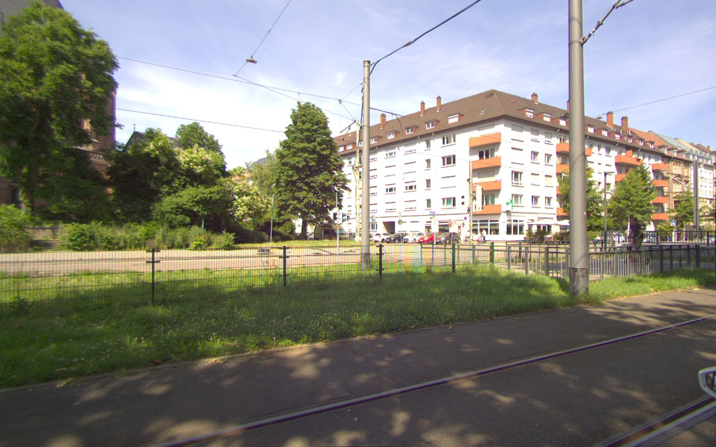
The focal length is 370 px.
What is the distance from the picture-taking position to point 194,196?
30.2 metres

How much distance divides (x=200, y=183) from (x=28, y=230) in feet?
36.9

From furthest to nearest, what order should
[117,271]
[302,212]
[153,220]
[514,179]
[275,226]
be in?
[275,226] > [514,179] > [302,212] > [153,220] > [117,271]

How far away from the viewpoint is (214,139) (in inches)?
2706

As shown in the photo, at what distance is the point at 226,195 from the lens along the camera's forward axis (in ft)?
106

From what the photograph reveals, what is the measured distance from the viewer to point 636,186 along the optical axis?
4461 cm

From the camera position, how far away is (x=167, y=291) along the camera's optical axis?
8.08 m

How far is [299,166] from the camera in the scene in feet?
138

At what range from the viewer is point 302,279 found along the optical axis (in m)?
9.53

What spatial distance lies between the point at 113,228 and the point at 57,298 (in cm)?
2461

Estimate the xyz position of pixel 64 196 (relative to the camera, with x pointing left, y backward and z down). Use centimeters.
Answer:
(2202, -2730, -214)

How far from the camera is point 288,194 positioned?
4532cm

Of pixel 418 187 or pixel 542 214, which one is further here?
pixel 418 187

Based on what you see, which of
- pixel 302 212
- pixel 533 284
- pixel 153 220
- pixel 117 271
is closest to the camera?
pixel 533 284

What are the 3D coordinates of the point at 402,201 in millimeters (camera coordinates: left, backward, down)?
(-6550, -58133, -3709)

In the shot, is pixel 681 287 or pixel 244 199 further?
pixel 244 199

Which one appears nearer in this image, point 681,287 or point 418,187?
point 681,287

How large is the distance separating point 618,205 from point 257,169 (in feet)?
159

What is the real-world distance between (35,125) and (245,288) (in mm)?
28869

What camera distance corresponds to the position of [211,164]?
31.2 m

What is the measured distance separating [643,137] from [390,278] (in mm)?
85051

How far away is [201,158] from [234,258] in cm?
1227

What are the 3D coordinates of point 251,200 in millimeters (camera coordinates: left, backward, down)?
(9699, -32525, -2213)
